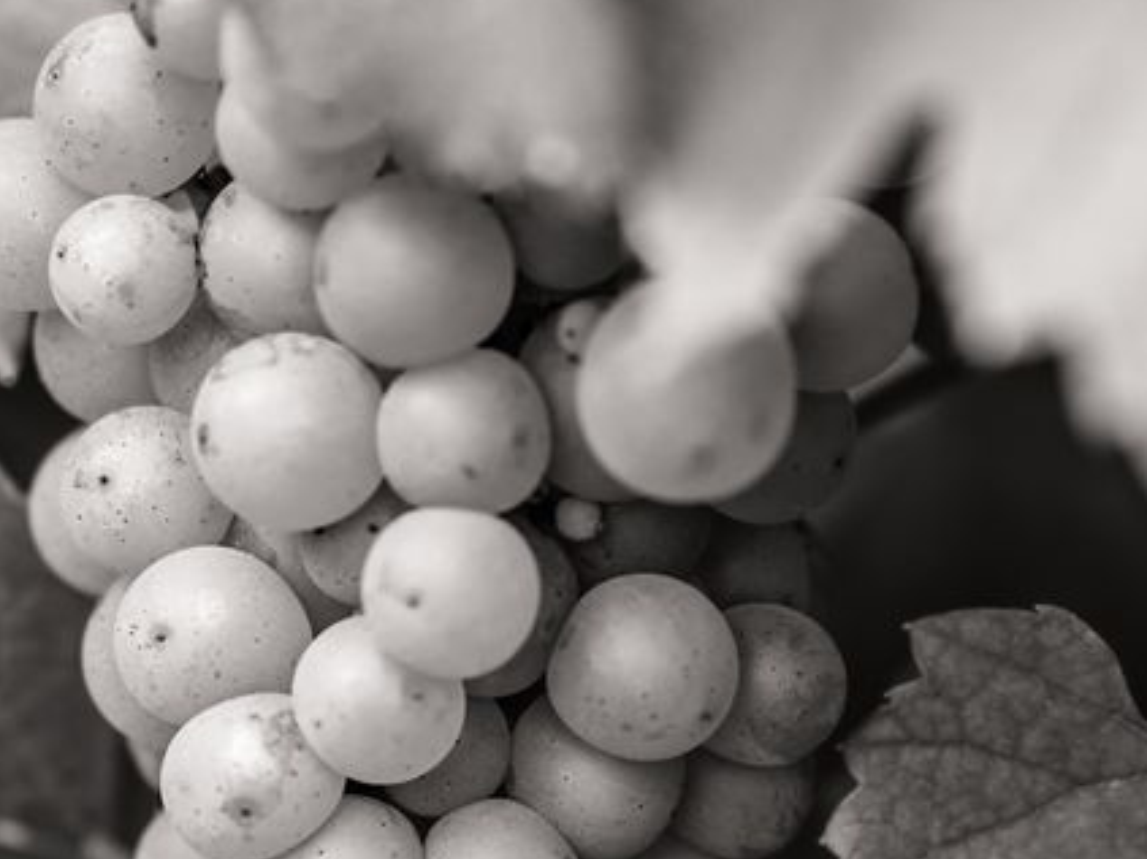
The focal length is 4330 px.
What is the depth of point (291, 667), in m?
0.316
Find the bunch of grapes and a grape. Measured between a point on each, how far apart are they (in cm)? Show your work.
Bunch of grapes: pixel (410, 684), depth: about 30.4 cm
Grape: pixel (684, 396), depth: about 28.6 cm
Offset across the image: about 2.6 cm
Depth offset = 30.4 - 28.6 = 1.8 cm
Straight-line distance = sqrt(offset across the image^2 + depth offset^2) = sqrt(2.6^2 + 1.8^2) = 3.2 cm
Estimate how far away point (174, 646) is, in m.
0.312
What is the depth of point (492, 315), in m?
0.300
